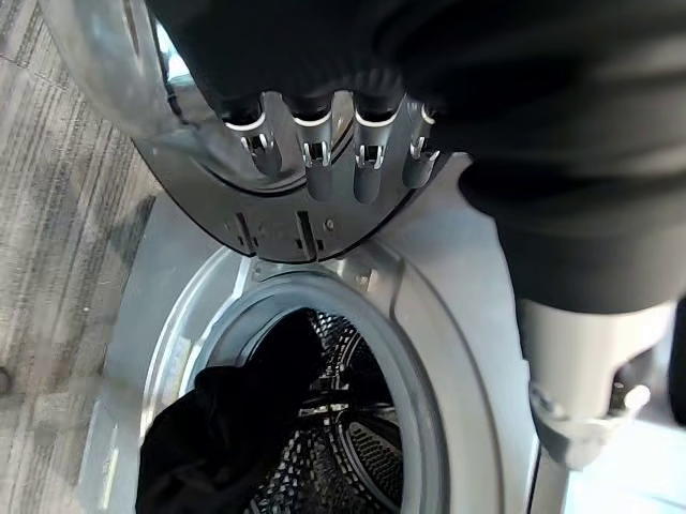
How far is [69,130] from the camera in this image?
48.0 centimetres

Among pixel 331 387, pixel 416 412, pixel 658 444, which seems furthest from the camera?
pixel 331 387

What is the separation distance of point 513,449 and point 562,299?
7.55 inches

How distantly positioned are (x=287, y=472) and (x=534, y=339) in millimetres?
760

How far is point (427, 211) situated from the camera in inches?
11.21

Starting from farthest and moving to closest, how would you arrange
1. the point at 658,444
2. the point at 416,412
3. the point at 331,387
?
the point at 331,387 > the point at 416,412 > the point at 658,444

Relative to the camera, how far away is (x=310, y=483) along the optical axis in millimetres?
684

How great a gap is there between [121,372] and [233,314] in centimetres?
22.2

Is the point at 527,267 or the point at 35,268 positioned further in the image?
the point at 35,268

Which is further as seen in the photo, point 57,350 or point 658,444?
point 57,350

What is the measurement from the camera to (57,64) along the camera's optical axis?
0.456m

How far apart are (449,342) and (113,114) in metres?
0.306

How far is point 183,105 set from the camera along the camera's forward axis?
9.78 inches

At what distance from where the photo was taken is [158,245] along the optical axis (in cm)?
51.0

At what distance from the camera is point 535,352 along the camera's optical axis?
0.077 metres

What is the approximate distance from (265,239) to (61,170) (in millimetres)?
380

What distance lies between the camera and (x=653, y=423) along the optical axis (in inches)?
7.16

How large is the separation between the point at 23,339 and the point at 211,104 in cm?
59.0

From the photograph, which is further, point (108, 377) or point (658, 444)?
point (108, 377)

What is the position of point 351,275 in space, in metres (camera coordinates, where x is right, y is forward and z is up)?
(0.000, 0.317, 0.002)

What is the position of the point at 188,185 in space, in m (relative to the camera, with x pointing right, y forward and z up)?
(-0.182, 0.376, 0.103)

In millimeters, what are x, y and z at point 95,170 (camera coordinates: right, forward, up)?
(-388, 511, 163)

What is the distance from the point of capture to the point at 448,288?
10.25 inches
